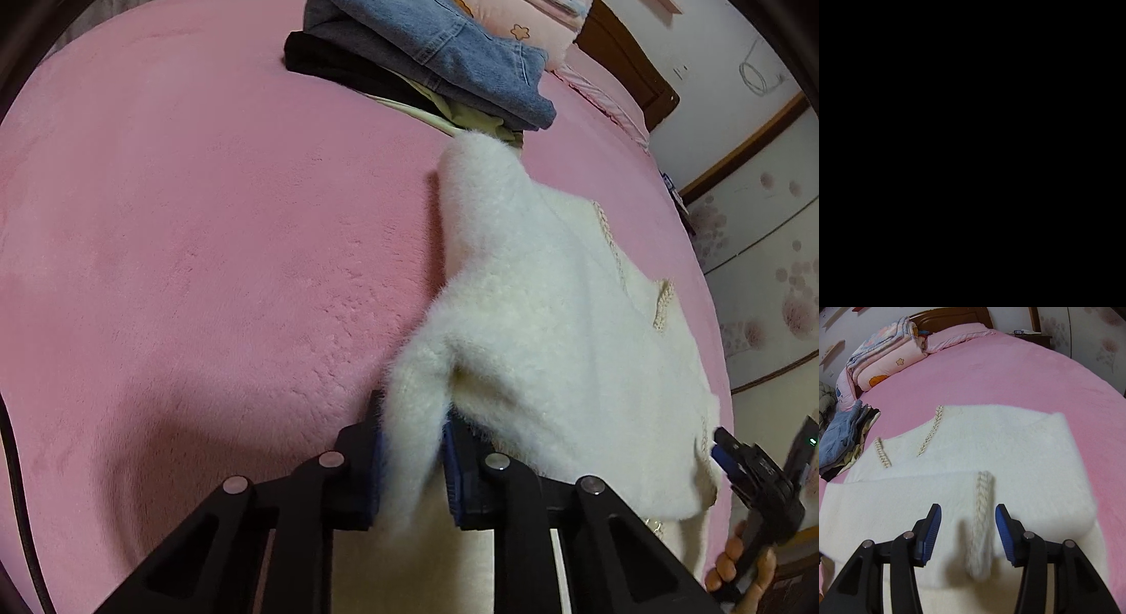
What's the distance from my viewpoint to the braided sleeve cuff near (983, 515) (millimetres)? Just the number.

157

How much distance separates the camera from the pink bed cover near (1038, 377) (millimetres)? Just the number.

325

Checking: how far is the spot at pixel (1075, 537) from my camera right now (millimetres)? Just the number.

106

